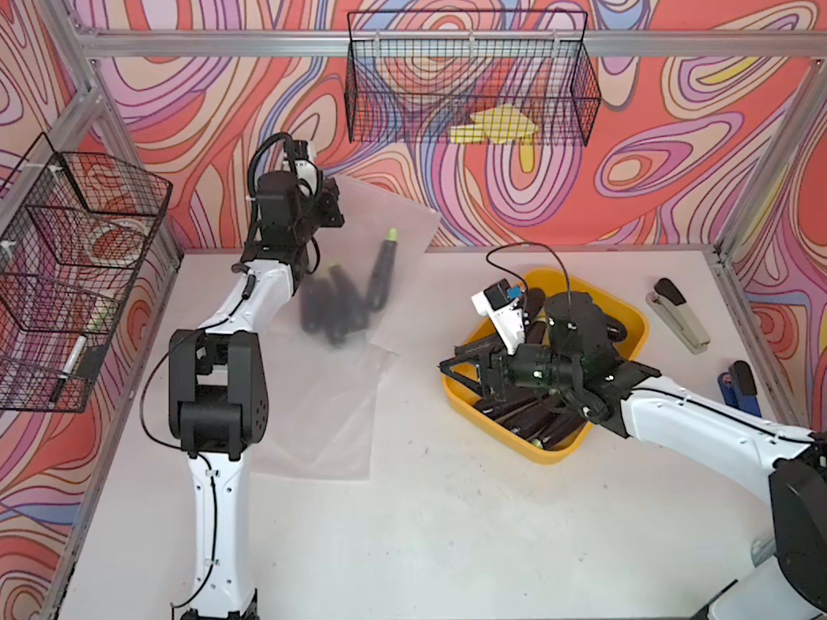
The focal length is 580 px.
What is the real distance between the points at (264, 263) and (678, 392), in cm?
52.9
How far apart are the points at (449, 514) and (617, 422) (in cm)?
35.2
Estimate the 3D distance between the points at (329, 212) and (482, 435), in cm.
44.2
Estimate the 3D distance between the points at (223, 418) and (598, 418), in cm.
40.8
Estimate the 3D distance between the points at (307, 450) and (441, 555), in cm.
26.9
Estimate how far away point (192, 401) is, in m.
0.62
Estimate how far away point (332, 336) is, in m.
1.05
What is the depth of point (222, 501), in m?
0.63
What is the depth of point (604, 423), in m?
0.66
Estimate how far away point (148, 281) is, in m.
1.17
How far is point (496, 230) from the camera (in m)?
1.23
